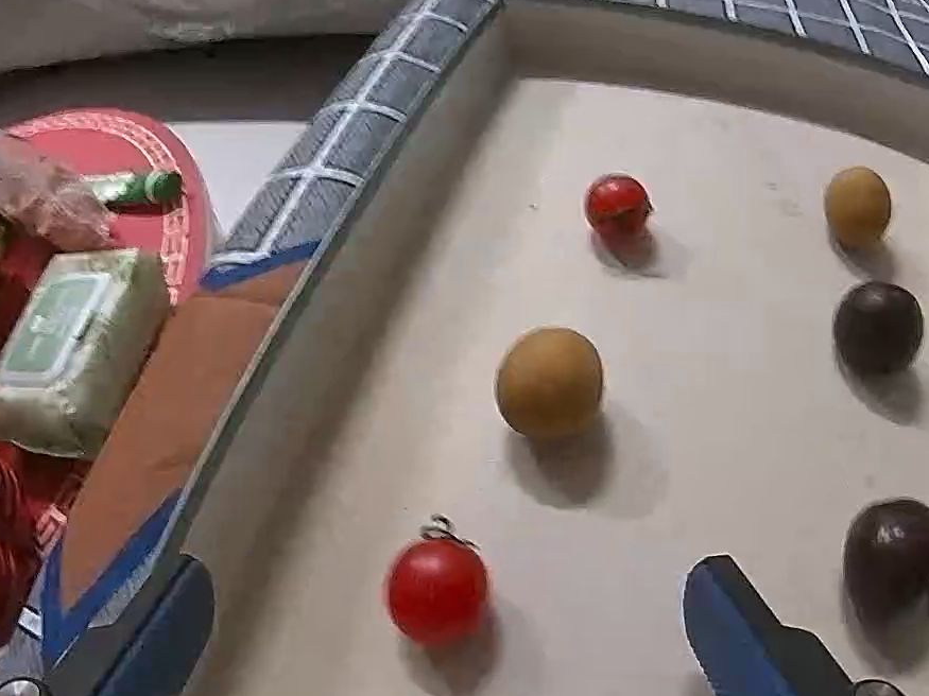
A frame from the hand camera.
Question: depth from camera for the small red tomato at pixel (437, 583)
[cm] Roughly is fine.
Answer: 12 cm

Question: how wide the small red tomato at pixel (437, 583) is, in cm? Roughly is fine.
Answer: 2 cm

